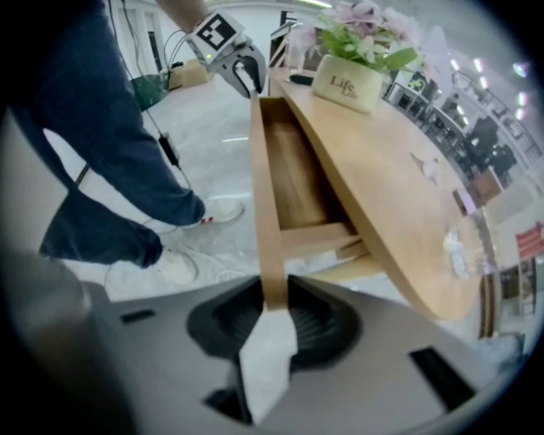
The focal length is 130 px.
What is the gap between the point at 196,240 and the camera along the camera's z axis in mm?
517

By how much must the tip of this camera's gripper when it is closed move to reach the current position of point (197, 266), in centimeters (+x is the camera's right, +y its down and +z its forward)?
(-32.1, 16.8, 36.1)

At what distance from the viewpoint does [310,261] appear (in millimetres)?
510

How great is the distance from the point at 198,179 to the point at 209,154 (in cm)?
24.0

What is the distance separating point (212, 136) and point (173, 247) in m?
0.90

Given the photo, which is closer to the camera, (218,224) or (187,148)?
(218,224)

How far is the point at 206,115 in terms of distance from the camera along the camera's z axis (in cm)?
108.7

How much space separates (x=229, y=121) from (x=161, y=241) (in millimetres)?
1156

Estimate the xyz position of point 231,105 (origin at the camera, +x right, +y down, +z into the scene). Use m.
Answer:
(-0.521, -1.291, 1.204)

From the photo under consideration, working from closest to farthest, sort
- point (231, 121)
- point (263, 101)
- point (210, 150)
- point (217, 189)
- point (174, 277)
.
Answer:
1. point (263, 101)
2. point (174, 277)
3. point (217, 189)
4. point (210, 150)
5. point (231, 121)

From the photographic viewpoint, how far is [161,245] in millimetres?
400

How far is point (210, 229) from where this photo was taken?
1.782 ft

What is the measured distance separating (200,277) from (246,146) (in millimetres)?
837

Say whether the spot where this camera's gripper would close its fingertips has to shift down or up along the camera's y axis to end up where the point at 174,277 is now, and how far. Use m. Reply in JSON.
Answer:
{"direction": "down", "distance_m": 0.200}

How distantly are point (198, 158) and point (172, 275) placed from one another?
73.9 cm

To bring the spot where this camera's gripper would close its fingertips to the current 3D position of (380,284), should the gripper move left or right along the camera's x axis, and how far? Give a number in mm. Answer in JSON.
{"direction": "right", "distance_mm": 530}

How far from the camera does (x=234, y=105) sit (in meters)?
1.20

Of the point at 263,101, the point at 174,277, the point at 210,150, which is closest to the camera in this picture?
the point at 263,101

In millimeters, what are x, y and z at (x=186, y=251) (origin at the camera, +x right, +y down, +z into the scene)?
(-394, 168, 487)

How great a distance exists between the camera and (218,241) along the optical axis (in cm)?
52.3

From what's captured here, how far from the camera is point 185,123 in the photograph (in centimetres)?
102.6

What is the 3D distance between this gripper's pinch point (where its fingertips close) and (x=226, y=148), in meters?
0.94

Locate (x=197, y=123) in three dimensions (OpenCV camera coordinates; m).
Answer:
(-0.785, -0.915, 1.011)

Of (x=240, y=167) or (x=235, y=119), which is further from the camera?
(x=235, y=119)

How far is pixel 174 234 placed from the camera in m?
0.52

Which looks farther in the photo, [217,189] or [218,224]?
[217,189]

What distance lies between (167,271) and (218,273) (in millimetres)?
217
